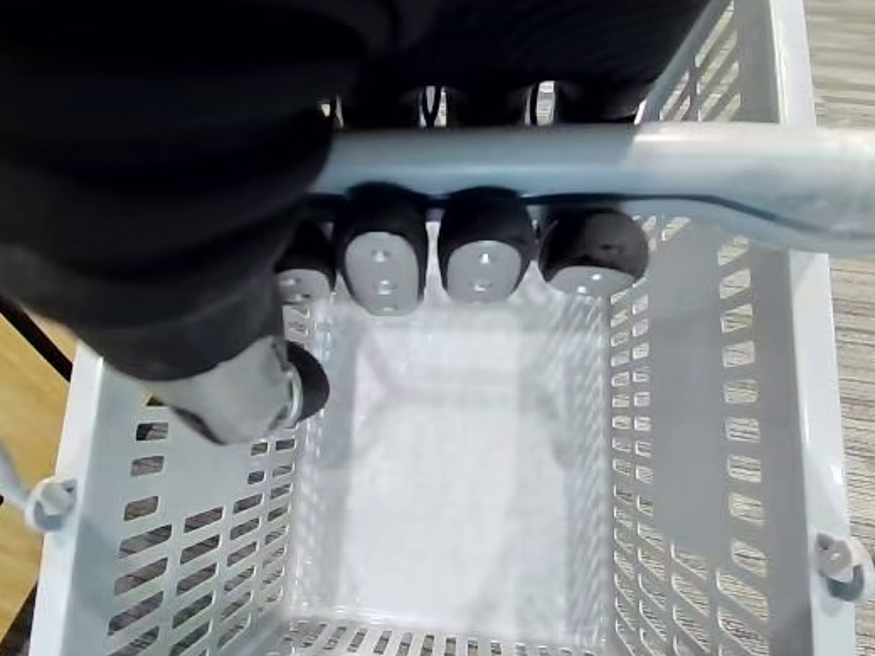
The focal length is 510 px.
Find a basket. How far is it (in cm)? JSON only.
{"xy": [549, 495], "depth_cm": 33.9}
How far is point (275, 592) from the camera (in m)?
0.323
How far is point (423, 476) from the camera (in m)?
0.359
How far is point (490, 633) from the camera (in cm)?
32.0
